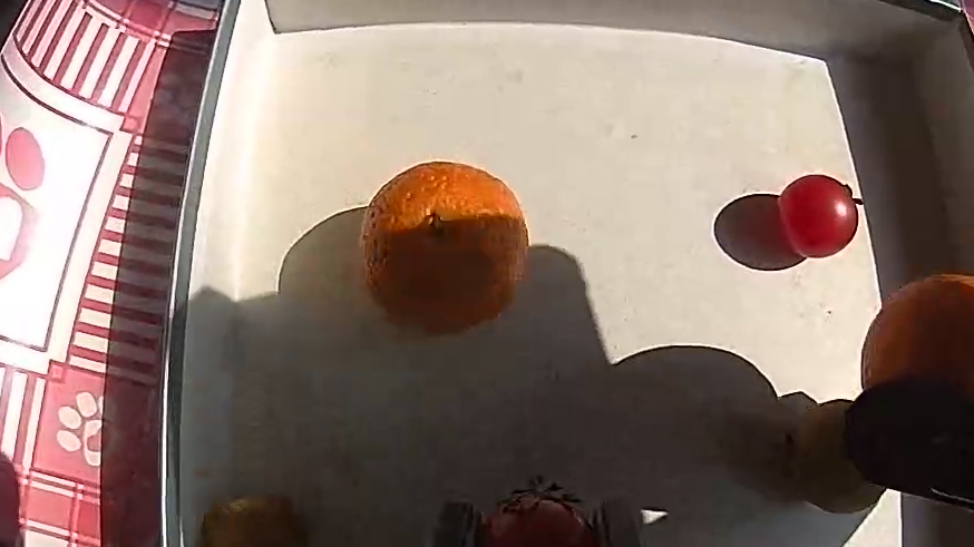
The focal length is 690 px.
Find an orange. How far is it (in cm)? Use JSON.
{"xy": [441, 237], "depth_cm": 13.6}
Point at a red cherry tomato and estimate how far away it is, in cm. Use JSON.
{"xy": [819, 212], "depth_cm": 16.0}
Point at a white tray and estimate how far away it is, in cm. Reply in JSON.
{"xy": [640, 87], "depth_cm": 18.3}
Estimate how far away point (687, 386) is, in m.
0.166
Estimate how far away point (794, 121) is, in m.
0.186
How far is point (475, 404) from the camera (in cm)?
16.0
